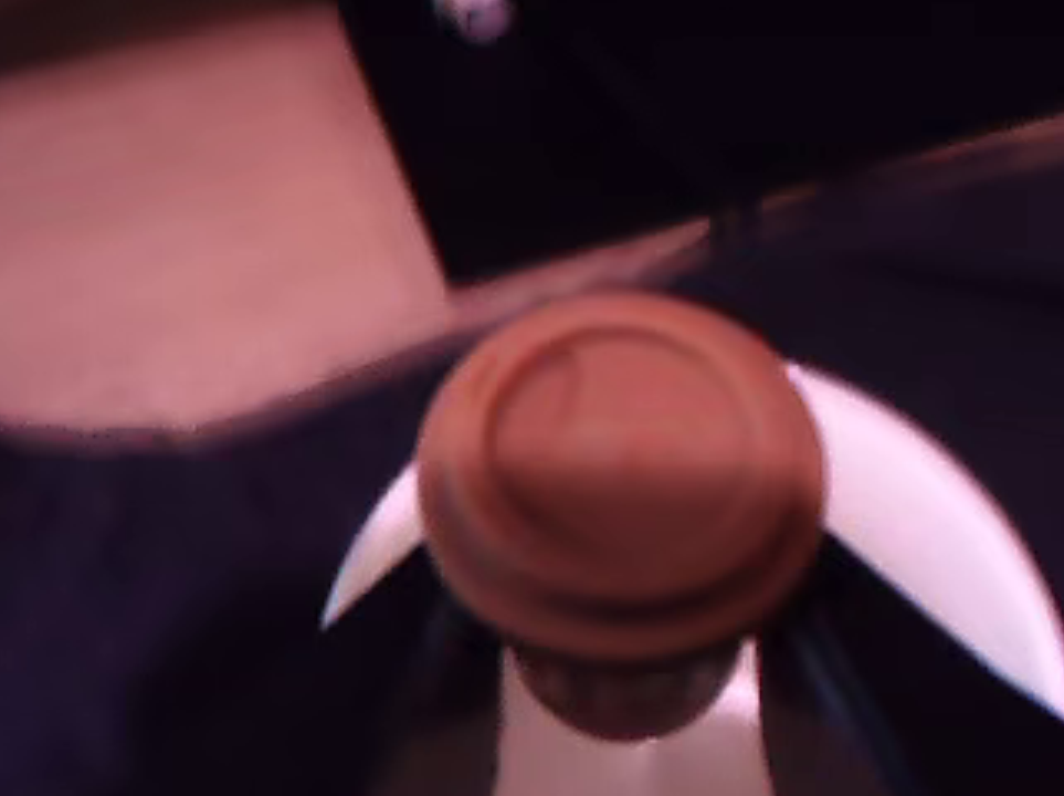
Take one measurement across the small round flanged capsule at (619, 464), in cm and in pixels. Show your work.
Actual size ~ 2.9 cm
Opposite edges: (604, 298), (638, 668)
Size in the image = sqrt((638 - 604)**2 + (668 - 298)**2) = 372 px
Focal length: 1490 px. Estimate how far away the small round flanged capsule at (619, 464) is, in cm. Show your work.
Distance from the camera = focal length * actual size / size in the image = 1490 * 2.9 / 372 = 11.6 cm
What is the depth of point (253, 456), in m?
0.252
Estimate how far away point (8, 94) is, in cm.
32.7
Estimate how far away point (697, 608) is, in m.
0.101
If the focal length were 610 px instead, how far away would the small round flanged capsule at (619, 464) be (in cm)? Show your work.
Distance from the camera = focal length * actual size / size in the image = 610 * 2.9 / 372 = 4.8 cm
